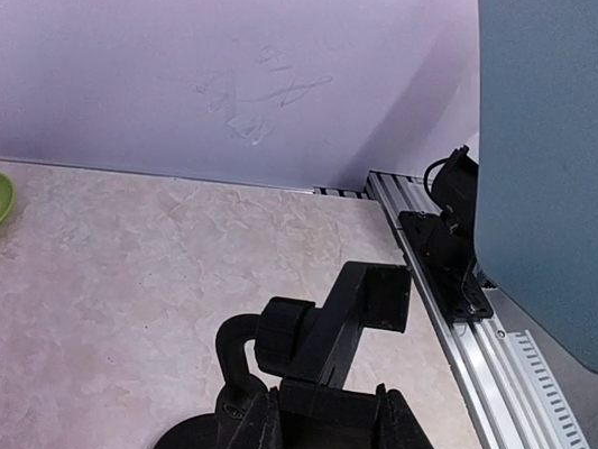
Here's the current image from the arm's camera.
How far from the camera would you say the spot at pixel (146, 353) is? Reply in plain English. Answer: Close to 12.4 inches.
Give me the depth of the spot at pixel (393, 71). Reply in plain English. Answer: About 21.8 inches from the camera.
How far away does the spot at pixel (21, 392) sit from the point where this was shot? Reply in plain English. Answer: 9.8 inches from the camera.
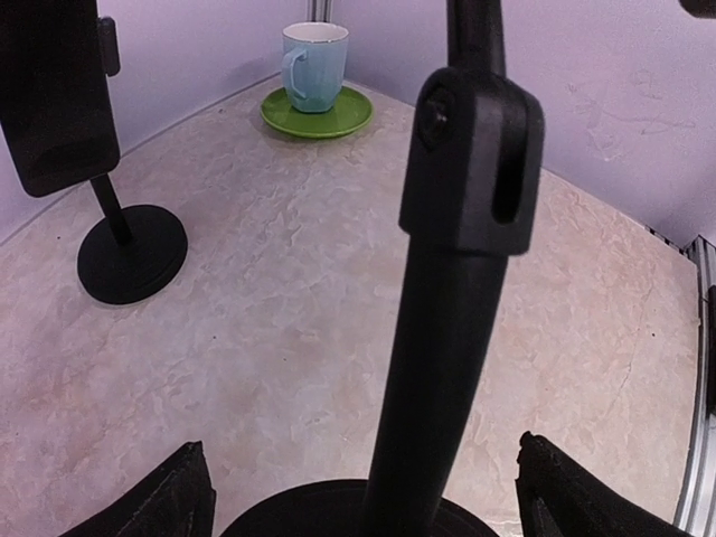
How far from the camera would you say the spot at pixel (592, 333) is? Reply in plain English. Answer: Close to 12.9 inches.
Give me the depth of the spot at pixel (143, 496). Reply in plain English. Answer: About 2.5 inches from the camera.
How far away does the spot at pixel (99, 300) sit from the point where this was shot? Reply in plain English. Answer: 11.6 inches from the camera.
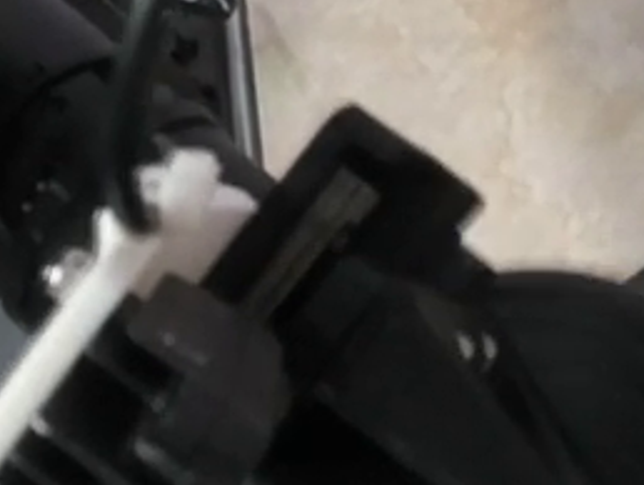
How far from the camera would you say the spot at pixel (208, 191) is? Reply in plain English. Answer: Close to 7.0 inches.
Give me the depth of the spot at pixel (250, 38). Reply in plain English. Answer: About 26.8 inches from the camera.
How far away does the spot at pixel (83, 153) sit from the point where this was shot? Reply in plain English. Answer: 9.5 inches from the camera.
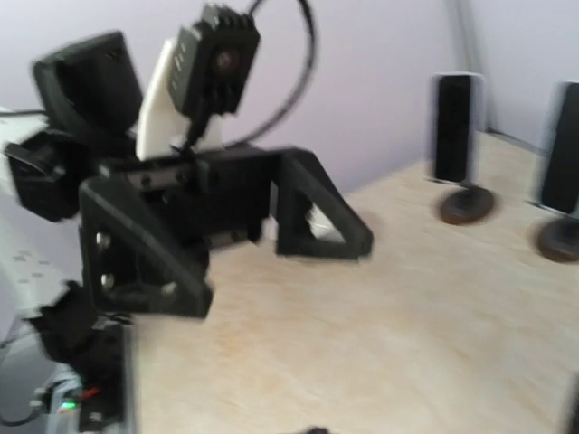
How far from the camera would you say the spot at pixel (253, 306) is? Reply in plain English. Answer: Close to 25.0 inches.
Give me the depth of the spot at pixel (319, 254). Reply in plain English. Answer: About 10.1 inches from the camera.
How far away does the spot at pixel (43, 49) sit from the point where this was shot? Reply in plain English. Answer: 23.9 inches from the camera.
